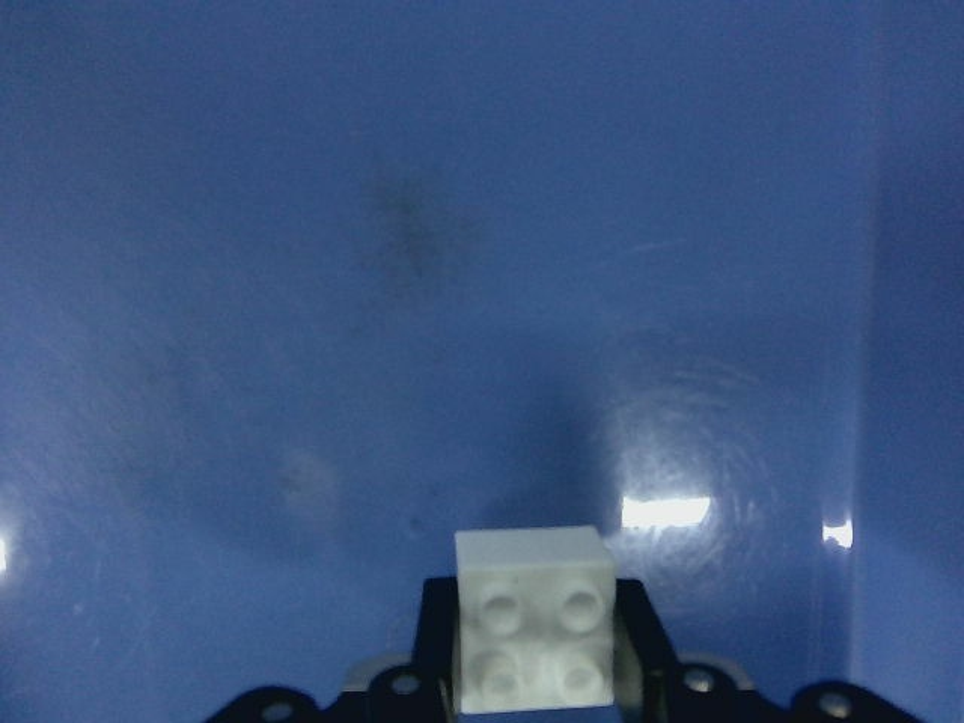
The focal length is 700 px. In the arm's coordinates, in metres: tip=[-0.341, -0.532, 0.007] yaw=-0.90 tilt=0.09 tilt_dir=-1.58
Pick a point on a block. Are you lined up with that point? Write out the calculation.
Block: at (536, 588)
Spot straight below the gripper: (539, 614)
Gap right in the picture ≈ -0.003 m
Gap up in the picture ≈ 0.015 m
Picture right, in the arm's axes = (cos(yaw), sin(yaw)) = (cos(-0.90), sin(-0.90)) = (0.622, -0.783)
Picture up, in the arm's axes = (-sin(yaw), cos(yaw)) = (0.783, 0.622)
Move = gap right × picture right + gap up × picture up = -0.003 × (0.622, -0.783) + 0.015 × (0.783, 0.622) = (0.010, 0.012) m
Target = tip + move = (-0.341, -0.532) + (0.010, 0.012) = (-0.331, -0.520) m
Distance to move = √(0.010² + 0.012²) = 0.016 m
Lined up (within 0.02 m)? 0.016 < 0.02, so yes
